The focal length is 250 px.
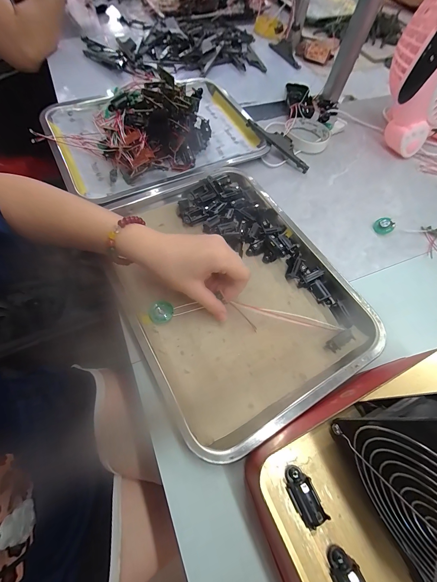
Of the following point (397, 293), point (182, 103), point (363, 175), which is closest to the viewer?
point (397, 293)

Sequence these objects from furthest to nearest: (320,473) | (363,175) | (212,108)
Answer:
1. (212,108)
2. (363,175)
3. (320,473)

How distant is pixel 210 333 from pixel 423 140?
1.758 feet

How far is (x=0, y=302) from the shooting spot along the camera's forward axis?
2.092ft

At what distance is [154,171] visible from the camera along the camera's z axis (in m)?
0.42

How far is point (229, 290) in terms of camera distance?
0.934ft

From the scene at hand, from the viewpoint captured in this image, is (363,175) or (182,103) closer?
(182,103)

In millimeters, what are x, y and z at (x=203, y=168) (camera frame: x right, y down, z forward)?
(-25, -200, 408)

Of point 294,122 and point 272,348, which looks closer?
point 272,348

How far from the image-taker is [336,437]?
0.21m

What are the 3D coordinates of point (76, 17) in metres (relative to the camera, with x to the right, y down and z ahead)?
(-0.434, -0.840, 0.768)

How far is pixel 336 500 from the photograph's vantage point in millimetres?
187

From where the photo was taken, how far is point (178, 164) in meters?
0.43

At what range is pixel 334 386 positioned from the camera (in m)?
0.26

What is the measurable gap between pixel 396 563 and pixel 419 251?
0.38 m

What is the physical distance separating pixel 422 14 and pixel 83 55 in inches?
26.32

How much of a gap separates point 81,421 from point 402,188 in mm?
662

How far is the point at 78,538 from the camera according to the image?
32.3cm

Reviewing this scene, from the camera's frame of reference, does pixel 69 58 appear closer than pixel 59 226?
No

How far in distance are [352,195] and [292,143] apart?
0.15 m

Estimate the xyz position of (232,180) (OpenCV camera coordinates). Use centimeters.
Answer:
(2.3, -18.0, 40.7)

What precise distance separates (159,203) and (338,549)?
16.21 inches

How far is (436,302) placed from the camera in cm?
34.2
